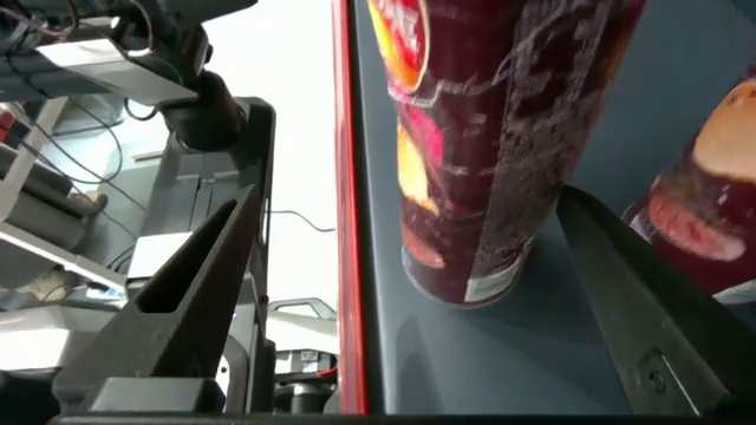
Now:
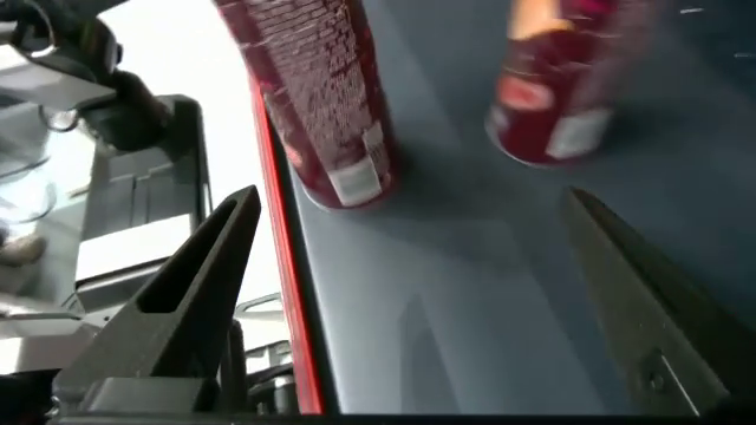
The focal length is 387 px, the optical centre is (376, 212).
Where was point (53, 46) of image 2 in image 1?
[150, 49]
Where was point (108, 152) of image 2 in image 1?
[179, 148]
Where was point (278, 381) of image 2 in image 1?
[297, 389]
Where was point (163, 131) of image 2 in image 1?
[235, 136]
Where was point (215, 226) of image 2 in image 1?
on the gripper
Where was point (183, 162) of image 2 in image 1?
[249, 171]
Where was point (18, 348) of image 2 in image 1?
[64, 342]
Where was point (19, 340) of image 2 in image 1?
[66, 333]
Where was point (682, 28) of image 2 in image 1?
out of view
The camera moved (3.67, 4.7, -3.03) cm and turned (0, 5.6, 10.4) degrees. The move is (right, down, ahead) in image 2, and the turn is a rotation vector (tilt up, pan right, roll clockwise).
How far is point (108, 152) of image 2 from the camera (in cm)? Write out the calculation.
Match in image 1: (179, 148)
Lens distortion: small
Corrected for the turn = (179, 148) rotated by (0, -5.6, -10.4) degrees = (120, 187)
Parallax in y = 187 - 152 = 35 px
Pixels from centre = 187 - 212 = -25 px
Depth = (focal length * move down - pixels from centre * move ahead) / parallax = (387 * 4.7 - (-25) * (-3.03)) / 35 = (1818.9 - 75.75) / 35 = 1743.15 / 35 = 49.8 cm
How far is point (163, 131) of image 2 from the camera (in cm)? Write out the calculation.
Match in image 1: (235, 136)
Lens distortion: small
Corrected for the turn = (235, 136) rotated by (0, -5.6, -10.4) degrees = (178, 164)
Parallax in y = 164 - 131 = 33 px
Pixels from centre = 164 - 212 = -48 px
Depth = (focal length * move down - pixels from centre * move ahead) / parallax = (387 * 4.7 - (-48) * (-3.03)) / 33 = (1818.9 - 145.44) / 33 = 1673.46 / 33 = 50.7 cm
